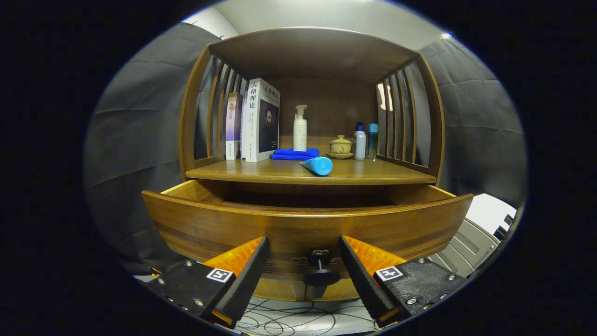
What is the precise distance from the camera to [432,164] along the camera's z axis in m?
0.242

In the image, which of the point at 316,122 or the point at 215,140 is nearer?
the point at 215,140

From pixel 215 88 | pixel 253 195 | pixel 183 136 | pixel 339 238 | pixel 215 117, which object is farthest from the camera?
pixel 253 195

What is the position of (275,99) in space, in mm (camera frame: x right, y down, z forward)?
(-95, -296, 465)

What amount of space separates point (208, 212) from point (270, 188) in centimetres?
33.2

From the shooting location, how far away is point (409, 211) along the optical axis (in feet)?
0.427

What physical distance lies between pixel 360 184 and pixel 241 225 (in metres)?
0.194

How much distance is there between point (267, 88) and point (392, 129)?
16.61 inches

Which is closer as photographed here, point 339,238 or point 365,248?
point 365,248

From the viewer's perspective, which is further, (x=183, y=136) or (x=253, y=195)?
(x=253, y=195)

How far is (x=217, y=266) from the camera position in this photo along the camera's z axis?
7.7 cm

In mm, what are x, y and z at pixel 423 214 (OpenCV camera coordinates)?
(142, 54, 132)

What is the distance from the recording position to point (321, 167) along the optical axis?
0.834 ft

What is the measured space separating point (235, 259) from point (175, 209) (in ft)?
0.385

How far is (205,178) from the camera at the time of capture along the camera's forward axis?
0.251 meters

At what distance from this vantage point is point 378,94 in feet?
1.562

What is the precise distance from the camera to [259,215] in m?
0.132

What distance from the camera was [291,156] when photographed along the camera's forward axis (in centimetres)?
44.3

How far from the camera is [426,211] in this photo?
0.131m

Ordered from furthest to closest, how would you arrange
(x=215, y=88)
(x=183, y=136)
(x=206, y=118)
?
1. (x=206, y=118)
2. (x=215, y=88)
3. (x=183, y=136)

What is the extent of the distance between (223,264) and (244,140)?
1.261 feet

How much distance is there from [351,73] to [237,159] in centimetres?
54.3

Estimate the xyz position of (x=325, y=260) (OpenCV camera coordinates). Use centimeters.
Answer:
(2.2, 9.8, 12.8)
